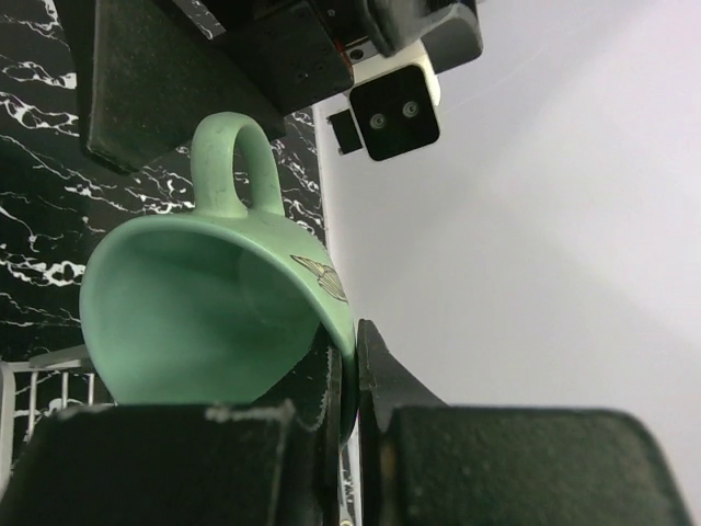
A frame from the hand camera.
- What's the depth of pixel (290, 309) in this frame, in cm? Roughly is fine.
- 17cm
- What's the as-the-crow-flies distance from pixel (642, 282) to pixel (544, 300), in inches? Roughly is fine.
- 6in
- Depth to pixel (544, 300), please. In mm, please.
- 723mm
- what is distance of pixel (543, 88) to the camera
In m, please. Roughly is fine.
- 0.78m
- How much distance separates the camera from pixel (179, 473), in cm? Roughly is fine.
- 3cm
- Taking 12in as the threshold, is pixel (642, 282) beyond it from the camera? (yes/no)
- yes
